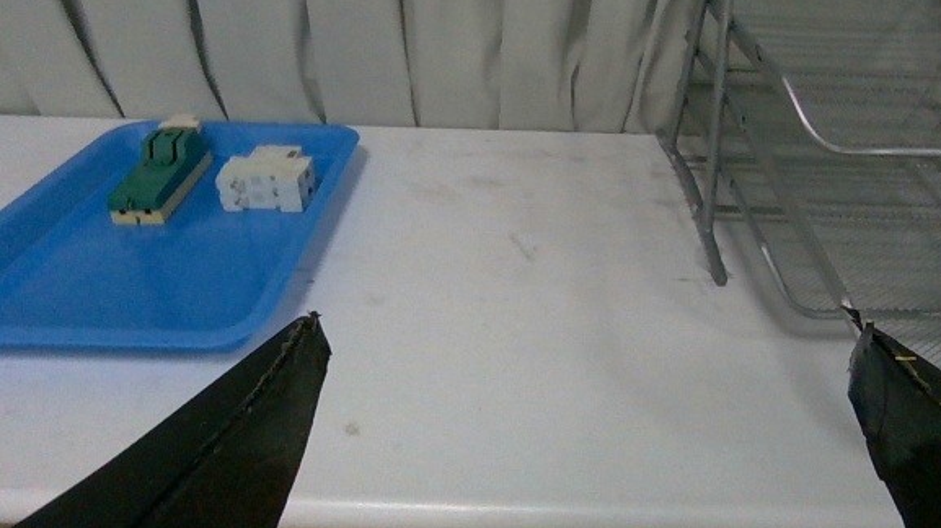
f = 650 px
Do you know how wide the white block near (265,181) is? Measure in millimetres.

about 84 mm

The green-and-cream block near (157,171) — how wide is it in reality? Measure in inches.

about 2.2 in

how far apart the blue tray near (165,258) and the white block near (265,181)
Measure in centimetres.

about 10.0 cm

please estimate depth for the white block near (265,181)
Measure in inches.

about 22.3 in

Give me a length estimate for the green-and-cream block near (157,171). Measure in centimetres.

about 11.4 cm

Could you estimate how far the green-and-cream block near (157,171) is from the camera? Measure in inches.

about 22.8 in

